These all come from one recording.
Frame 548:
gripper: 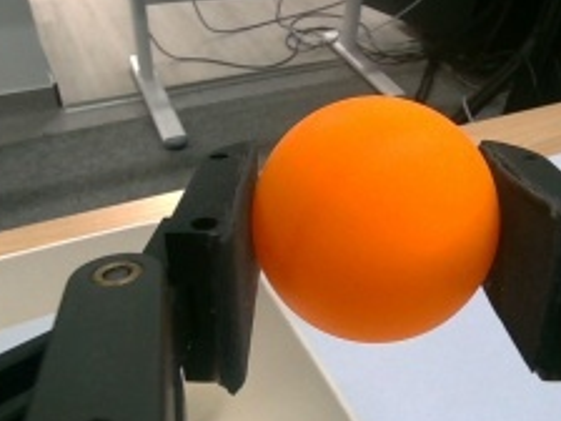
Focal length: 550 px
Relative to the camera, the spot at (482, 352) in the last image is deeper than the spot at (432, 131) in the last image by 0.26 metres.
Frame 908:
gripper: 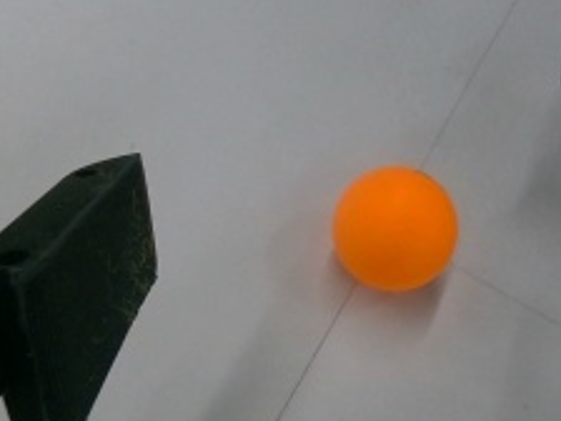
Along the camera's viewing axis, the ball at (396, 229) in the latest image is 0.16 metres out.
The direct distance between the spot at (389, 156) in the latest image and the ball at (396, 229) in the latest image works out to 0.07 metres.
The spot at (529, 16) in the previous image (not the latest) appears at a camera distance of 1.66 metres.
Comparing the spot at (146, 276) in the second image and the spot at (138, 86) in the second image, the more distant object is the spot at (138, 86) in the second image.
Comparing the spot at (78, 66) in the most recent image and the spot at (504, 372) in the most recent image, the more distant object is the spot at (78, 66) in the most recent image.
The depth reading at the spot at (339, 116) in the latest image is 0.23 metres.
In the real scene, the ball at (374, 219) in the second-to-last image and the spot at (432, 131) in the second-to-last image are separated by 0.02 metres, point to point.
